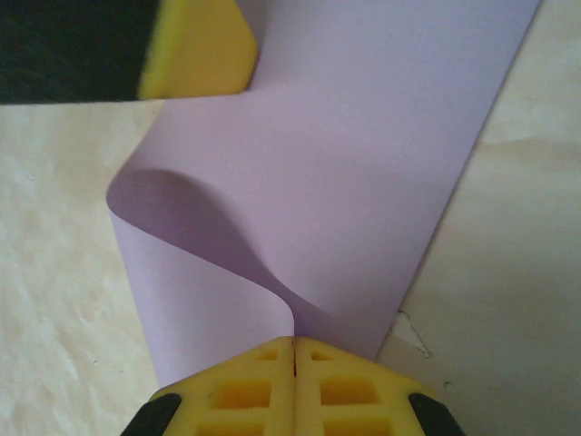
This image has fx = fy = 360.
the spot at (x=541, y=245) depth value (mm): 71
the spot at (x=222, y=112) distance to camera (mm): 111
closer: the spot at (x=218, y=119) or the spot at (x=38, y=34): spot at (x=38, y=34)
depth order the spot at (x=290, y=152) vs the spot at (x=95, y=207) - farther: spot at (x=95, y=207)
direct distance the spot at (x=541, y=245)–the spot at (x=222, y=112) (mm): 91
